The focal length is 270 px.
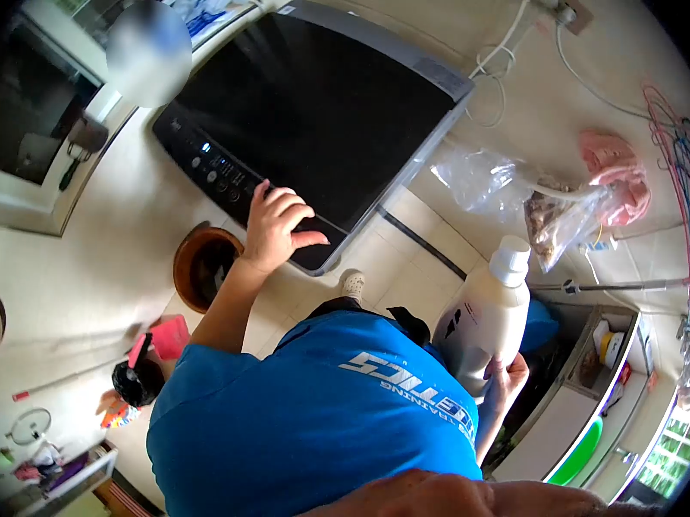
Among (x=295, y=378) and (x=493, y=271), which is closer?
(x=295, y=378)

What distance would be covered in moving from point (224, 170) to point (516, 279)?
0.518 meters

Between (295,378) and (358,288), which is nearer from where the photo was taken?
(295,378)

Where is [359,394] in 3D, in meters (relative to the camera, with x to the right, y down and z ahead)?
(0.013, 0.114, 0.202)

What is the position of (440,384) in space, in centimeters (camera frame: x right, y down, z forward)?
(11.4, 14.7, 27.1)

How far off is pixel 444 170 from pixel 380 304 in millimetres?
786

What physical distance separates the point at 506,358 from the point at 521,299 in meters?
0.089

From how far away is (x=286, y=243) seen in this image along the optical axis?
0.355m

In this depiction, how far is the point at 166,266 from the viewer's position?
44.16 inches

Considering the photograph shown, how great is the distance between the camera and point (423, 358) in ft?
0.997

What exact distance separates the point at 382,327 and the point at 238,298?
0.201 metres

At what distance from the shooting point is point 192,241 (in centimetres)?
114.7

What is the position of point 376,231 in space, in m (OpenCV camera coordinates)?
(0.162, -0.137, 1.342)

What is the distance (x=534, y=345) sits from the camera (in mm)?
1110

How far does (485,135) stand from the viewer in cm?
65.4

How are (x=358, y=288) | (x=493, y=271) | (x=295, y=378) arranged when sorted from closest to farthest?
(x=295, y=378), (x=493, y=271), (x=358, y=288)

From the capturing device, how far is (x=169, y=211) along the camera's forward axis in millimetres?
909

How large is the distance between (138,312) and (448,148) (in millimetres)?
1544

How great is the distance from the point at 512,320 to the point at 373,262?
40.60 inches

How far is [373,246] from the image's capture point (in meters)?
1.332

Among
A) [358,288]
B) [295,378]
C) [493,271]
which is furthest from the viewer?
[358,288]

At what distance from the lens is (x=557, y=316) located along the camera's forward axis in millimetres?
1096
